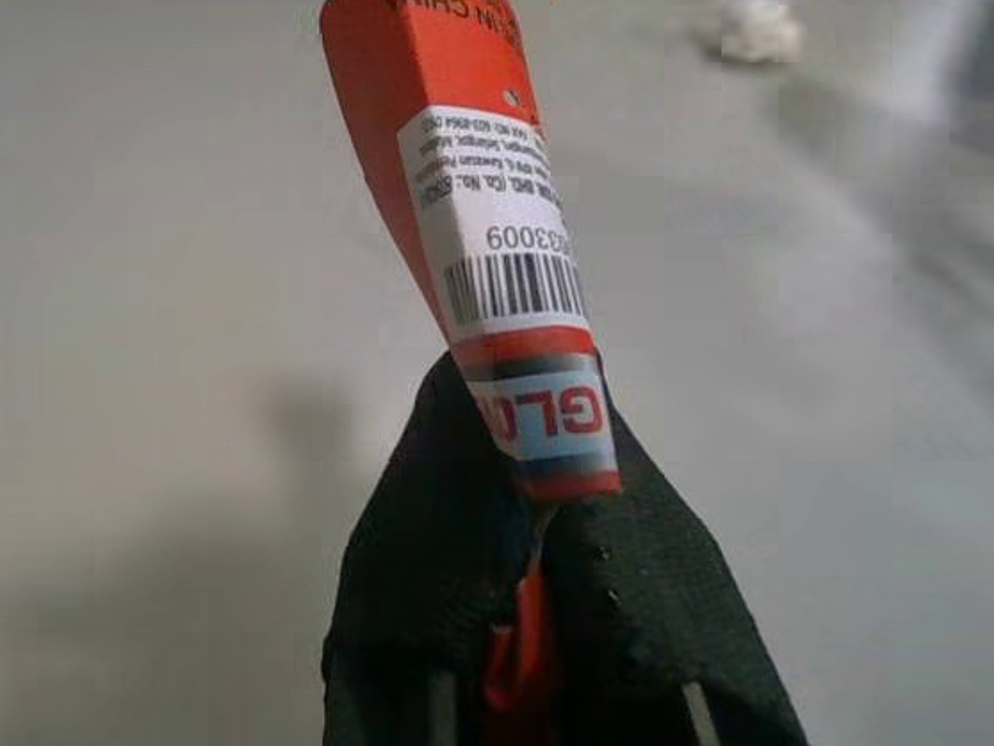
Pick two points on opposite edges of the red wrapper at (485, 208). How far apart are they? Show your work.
Actual size: about 1.6 cm
Endpoints: (388, 233), (554, 192)
Size in the image = sqrt((554 - 388)^2 + (233 - 192)^2) = 171 px
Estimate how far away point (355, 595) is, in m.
0.062
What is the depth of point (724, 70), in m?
0.463
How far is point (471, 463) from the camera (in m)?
0.067
